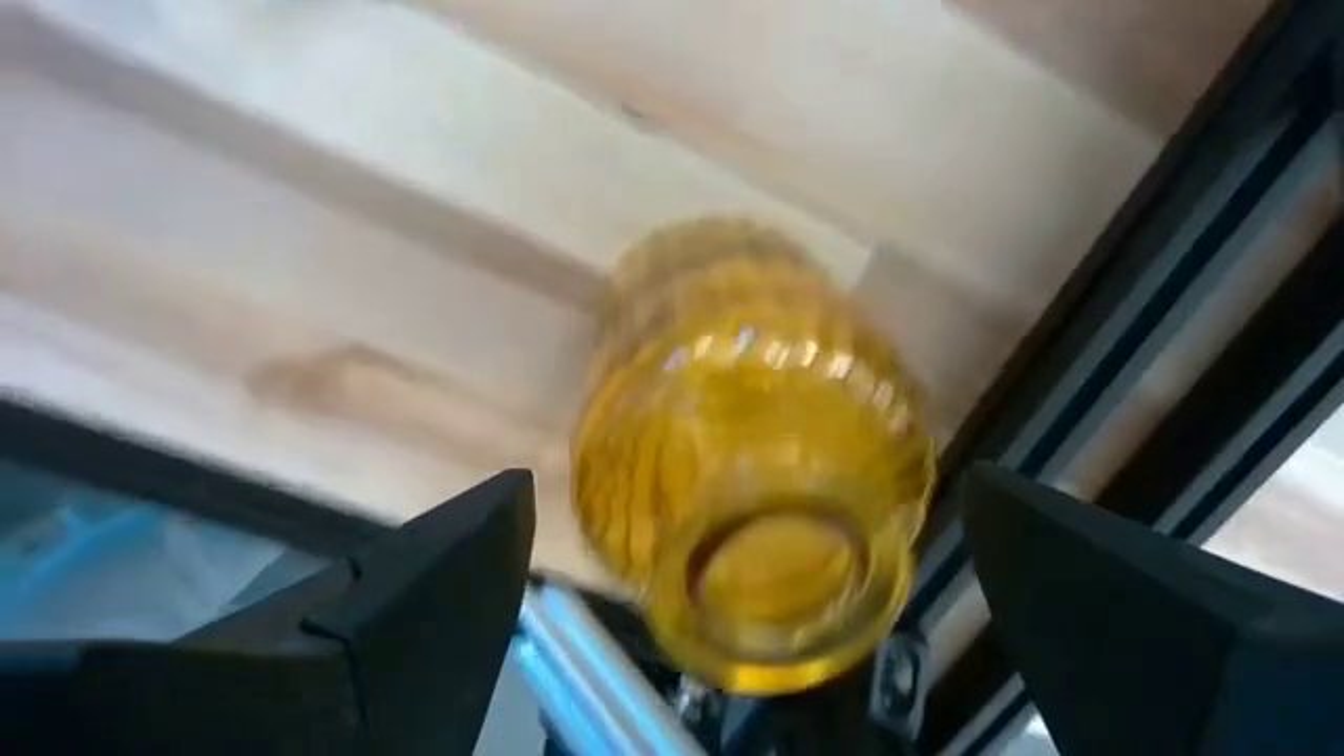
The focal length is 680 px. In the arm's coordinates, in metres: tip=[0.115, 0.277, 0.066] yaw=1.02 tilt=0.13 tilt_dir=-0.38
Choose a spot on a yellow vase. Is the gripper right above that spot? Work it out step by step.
Yellow vase: pixel (752, 448)
Where the gripper would land: (752, 494)
Error right in the image ≈ -0.002 m
Error up in the image ≈ 0.016 m
Image right, in the arm's axes = (cos(yaw), sin(yaw)) = (cos(1.02), sin(1.02)) = (0.523, 0.852)
Image up, in the arm's axes = (-sin(yaw), cos(yaw)) = (-0.852, 0.523)
Move = error right · image right + error up · image up = -0.002 · (0.523, 0.852) + 0.016 · (-0.852, 0.523) = (-0.015, 0.007) m
Goal = tip + move = (0.115, 0.277) + (-0.015, 0.007) = (0.100, 0.284) m
Distance to move = √((-0.015)² + 0.007²) = 0.017 m
Lined up (within 0.02 m)? 0.017 < 0.02, so yes
